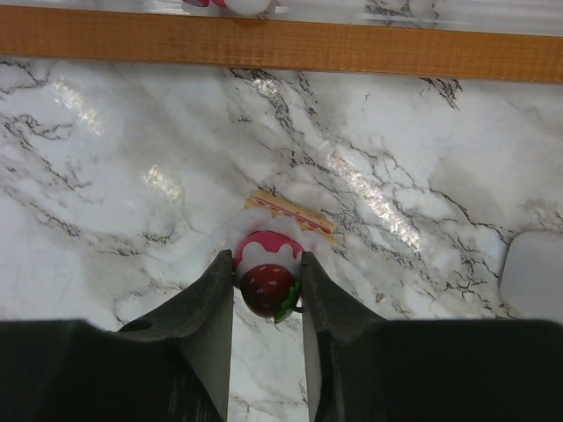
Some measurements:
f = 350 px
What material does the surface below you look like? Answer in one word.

Marble

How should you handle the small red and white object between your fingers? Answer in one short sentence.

Grip it gently from both sides so that it doesn't get squashed or slip.

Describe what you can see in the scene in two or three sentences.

Two dark gripper fingers are on either side of a small red, white and pink object that looks like a toy dessert topped with a strawberry. A small tan strip-like piece lies just beyond it on a white surface with grey veins. A brown strip and part of a clear container run along the top, and the corner of a pale object shows at the right.

please estimate depth for the surface at (421, 271)
Measure in mm.

209mm

What distance separates the point located at (268, 277) from the camera (mm)?

128mm

